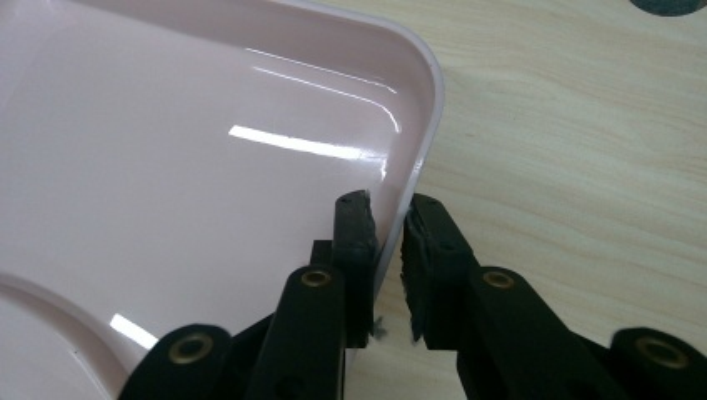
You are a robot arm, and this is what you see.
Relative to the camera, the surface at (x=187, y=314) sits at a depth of 17.3 cm.
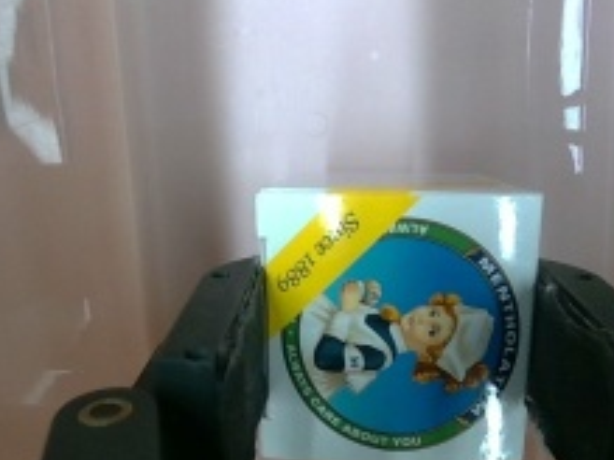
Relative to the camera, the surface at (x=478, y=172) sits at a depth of 17.6 cm.
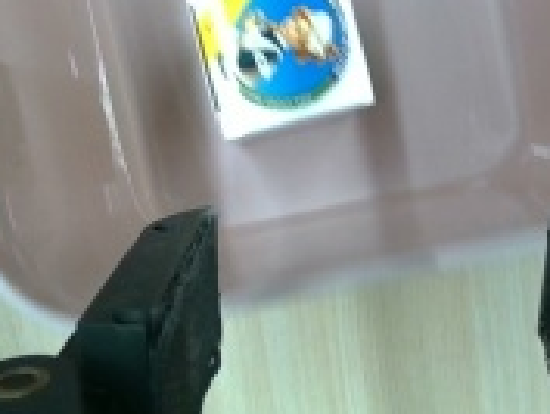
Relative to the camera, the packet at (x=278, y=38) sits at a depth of 22.0 cm.
